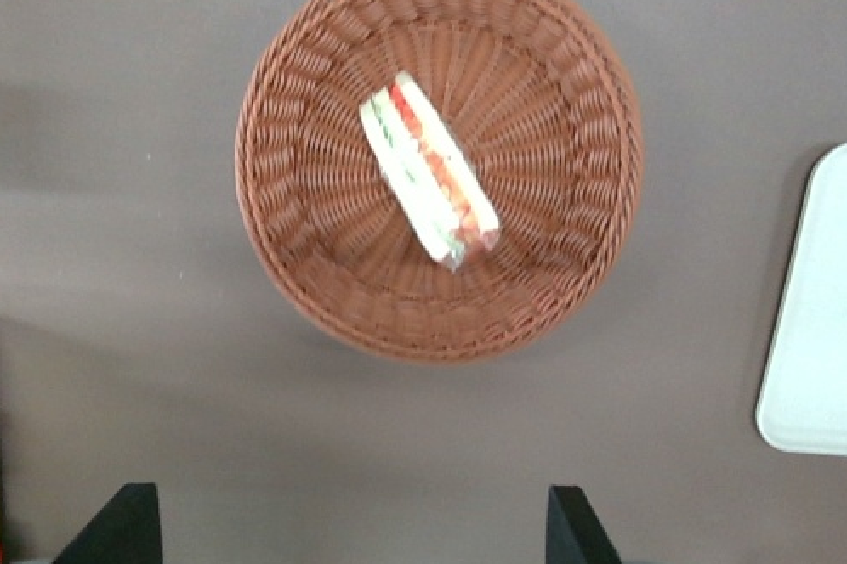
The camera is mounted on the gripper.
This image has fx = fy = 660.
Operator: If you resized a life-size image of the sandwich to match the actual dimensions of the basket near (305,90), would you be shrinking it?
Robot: no
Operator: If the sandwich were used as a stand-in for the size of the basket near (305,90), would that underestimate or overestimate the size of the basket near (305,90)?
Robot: underestimate
